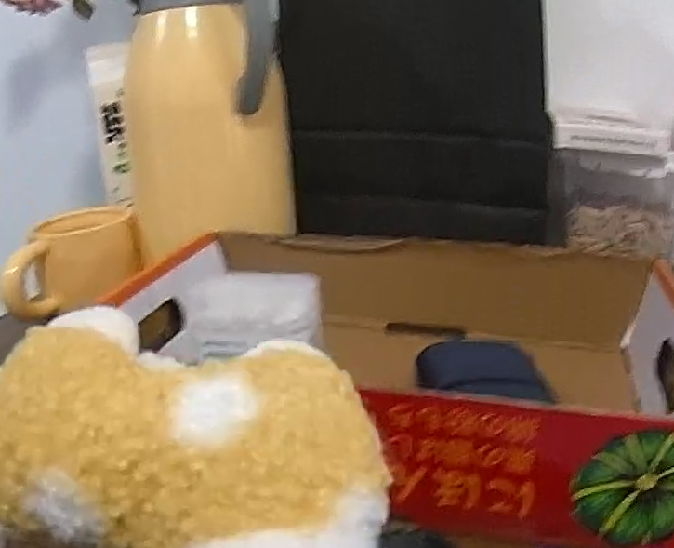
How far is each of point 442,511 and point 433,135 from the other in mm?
418

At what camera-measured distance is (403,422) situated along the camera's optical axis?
0.894 ft

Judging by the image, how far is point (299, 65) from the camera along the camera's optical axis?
0.652 m

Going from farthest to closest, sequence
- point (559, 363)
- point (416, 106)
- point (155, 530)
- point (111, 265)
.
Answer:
point (416, 106)
point (111, 265)
point (559, 363)
point (155, 530)

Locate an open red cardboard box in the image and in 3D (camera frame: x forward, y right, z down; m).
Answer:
(536,471), at (0.264, 0.082, 0.076)

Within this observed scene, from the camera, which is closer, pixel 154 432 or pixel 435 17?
pixel 154 432

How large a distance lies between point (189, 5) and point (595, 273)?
1.208 feet

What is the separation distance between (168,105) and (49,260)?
165mm

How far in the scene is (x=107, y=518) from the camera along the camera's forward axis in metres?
0.109

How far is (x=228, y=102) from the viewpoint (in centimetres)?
53.2

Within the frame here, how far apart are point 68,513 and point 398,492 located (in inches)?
7.78

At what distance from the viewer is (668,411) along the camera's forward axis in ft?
1.098

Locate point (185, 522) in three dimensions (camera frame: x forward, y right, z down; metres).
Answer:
(0.109, -0.025, 0.042)

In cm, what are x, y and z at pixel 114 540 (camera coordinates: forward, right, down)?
(11.0, -3.9, 4.6)

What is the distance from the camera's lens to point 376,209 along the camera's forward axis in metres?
0.663

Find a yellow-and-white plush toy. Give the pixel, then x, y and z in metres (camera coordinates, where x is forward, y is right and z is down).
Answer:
[183, 471], at (0.112, -0.026, 0.033)

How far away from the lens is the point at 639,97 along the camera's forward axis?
26.02 inches

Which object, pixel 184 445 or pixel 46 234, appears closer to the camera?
pixel 184 445

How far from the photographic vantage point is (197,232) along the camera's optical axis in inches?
21.99
